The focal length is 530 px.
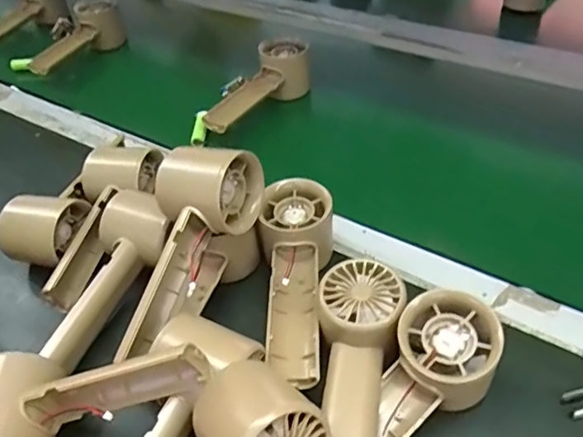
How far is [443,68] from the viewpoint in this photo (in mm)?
783

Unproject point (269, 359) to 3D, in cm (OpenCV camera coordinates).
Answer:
(-1.4, 8.9, 32.9)

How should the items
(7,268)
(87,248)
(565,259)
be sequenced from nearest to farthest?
(87,248), (7,268), (565,259)

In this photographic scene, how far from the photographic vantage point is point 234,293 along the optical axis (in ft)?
1.334

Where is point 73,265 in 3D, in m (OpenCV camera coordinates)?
(-0.168, 0.037, 0.405)

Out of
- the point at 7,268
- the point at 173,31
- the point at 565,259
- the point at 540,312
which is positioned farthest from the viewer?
the point at 173,31

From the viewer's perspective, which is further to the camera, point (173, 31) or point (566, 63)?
point (173, 31)

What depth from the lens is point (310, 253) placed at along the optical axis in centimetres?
38.7

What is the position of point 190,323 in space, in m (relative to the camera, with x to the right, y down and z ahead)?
(-0.063, 0.066, 0.330)

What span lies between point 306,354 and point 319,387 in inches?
0.94

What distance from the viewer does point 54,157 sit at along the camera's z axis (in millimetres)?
593

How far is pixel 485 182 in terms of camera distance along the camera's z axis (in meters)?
0.762

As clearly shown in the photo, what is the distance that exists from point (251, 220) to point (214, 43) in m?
1.767

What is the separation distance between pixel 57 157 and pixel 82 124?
0.048 metres

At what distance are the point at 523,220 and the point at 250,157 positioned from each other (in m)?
0.528

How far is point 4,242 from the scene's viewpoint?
0.406 m

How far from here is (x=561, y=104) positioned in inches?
29.75

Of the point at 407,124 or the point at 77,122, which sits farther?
the point at 407,124

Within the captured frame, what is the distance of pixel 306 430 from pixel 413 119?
57.8cm

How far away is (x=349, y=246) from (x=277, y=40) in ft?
0.948

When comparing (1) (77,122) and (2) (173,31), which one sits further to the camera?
(2) (173,31)

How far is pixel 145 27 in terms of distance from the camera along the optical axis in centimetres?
165.0

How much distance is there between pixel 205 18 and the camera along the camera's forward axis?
187.0 centimetres
